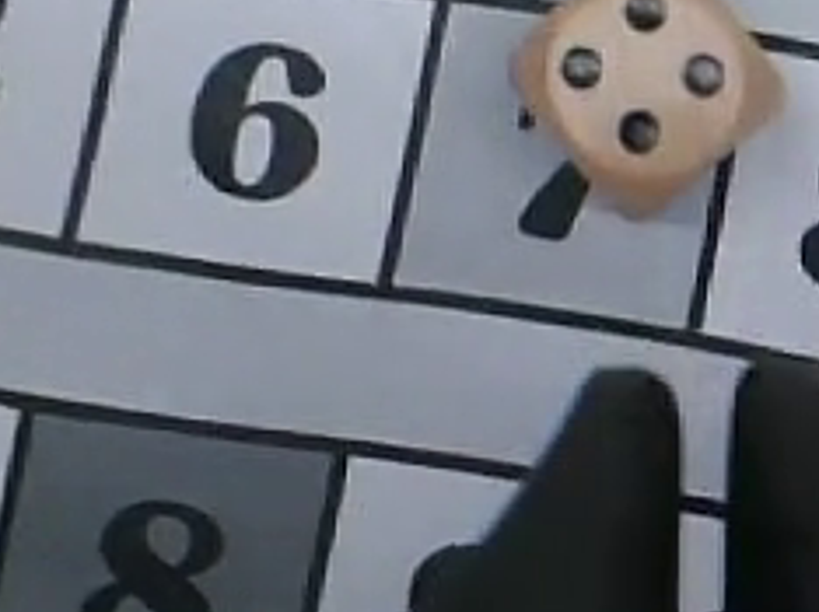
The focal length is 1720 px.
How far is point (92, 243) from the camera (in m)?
0.254
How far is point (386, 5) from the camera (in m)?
0.256
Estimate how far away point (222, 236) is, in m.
0.254
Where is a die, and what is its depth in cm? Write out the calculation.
Position in the image: (645, 75)
Endpoints: (561, 146), (729, 9)
Apparent size = √((729 - 561)² + (146 - 9)²) = 217 px
True size ≈ 2.9 cm
Distance from the camera = focal length × true size / apparent size = 1720 × 2.9 / 217 = 23.0 cm
